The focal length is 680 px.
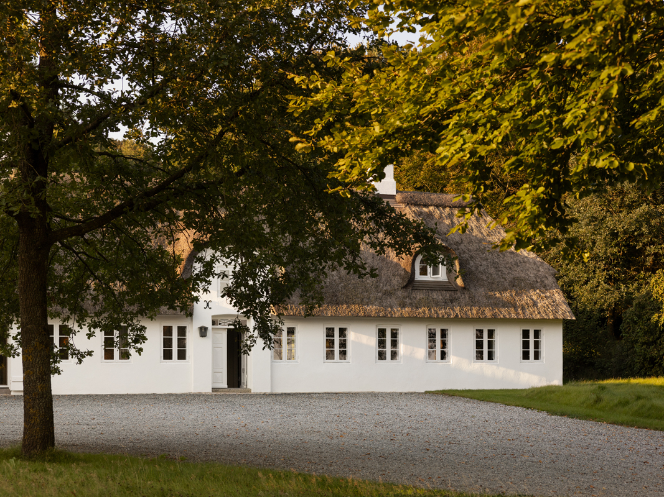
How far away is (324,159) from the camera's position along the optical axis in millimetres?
8297

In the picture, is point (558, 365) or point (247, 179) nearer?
point (247, 179)

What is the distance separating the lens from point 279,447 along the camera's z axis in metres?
10.6

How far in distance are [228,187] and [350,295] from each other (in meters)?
13.5

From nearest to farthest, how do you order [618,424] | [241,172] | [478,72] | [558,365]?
[478,72]
[241,172]
[618,424]
[558,365]

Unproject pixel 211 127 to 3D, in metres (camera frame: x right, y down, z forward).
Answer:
(-1.44, -1.45, 8.12)

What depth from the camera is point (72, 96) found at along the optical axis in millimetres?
8334

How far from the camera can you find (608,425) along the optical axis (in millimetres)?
13867

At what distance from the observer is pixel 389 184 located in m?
26.3

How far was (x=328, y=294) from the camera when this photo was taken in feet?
69.8

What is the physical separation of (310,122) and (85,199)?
4511mm

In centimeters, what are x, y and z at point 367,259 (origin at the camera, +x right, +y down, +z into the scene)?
(122, 39, 2312)

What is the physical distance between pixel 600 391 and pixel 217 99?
13513mm

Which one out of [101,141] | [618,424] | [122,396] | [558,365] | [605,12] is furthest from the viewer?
[558,365]

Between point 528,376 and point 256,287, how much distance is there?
15125 millimetres

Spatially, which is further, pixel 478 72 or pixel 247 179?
pixel 247 179

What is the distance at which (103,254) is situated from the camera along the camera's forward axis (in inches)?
437

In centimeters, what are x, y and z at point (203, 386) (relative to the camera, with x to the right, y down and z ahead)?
(-391, 421, 2053)

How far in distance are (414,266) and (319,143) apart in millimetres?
16590

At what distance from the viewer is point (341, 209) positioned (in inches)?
348

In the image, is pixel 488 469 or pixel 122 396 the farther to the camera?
pixel 122 396

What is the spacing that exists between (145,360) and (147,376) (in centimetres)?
48

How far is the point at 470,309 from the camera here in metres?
22.1
